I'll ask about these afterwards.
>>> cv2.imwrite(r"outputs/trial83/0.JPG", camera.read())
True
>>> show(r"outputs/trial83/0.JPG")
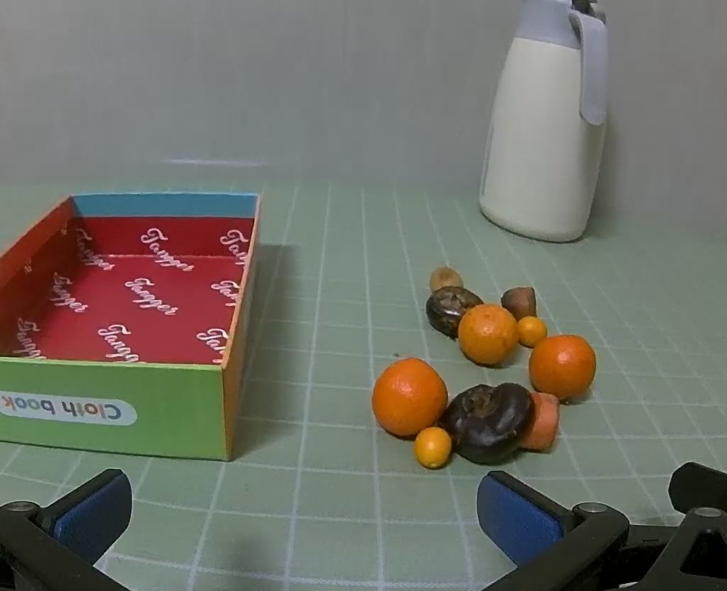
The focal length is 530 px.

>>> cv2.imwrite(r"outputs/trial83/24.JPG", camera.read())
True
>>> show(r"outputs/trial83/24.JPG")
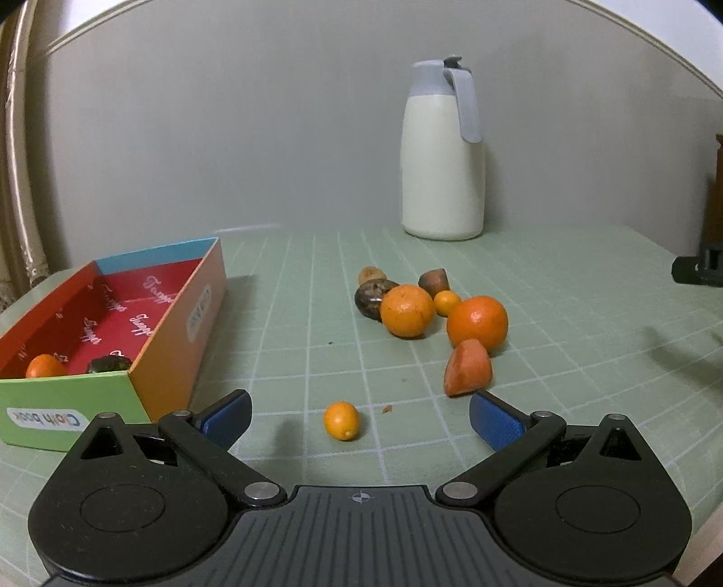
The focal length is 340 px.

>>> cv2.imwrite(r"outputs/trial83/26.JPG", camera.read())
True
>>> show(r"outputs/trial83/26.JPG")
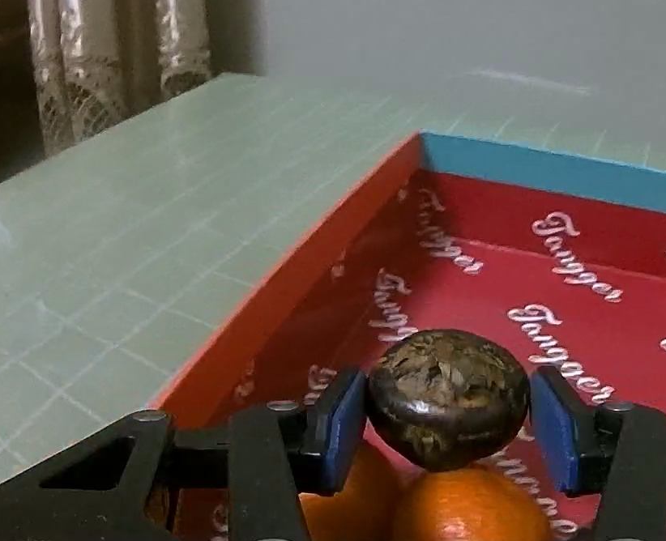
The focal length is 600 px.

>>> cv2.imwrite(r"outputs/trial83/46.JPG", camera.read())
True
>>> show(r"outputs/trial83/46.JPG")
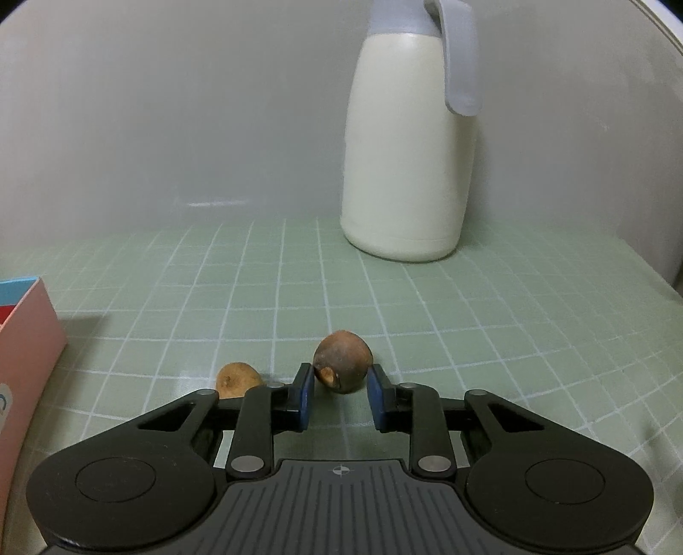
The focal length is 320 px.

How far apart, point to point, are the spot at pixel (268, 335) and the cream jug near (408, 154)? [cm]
about 17.8 cm
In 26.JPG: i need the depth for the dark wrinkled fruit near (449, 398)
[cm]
about 12.6 cm
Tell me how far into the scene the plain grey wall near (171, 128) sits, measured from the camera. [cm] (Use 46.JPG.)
about 32.0 cm
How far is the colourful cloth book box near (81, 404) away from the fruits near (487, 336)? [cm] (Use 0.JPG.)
about 23.5 cm
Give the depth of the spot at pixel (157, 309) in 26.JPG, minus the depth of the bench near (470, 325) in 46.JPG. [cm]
5.2 cm
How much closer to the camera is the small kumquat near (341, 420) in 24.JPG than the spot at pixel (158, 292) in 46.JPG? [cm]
8.2 cm
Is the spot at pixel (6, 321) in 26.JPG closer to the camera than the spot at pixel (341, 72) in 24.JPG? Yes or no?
yes
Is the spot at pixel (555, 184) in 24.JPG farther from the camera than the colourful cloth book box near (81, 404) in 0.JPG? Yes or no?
yes
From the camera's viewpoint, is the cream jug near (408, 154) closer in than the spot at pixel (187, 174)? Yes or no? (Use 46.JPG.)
yes
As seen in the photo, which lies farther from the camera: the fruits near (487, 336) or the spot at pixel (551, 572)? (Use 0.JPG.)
the fruits near (487, 336)
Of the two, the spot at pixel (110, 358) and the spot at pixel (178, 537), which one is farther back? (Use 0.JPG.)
the spot at pixel (110, 358)
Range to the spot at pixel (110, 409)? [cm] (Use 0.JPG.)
about 21.7 cm
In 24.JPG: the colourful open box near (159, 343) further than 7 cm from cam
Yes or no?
yes
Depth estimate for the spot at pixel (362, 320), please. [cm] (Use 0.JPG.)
about 37.5 cm
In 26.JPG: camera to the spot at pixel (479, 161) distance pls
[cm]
about 28.5 cm
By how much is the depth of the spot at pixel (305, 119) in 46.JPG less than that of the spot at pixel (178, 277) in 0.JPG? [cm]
6.3 cm
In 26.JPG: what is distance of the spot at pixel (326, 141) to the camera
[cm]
about 43.8 cm
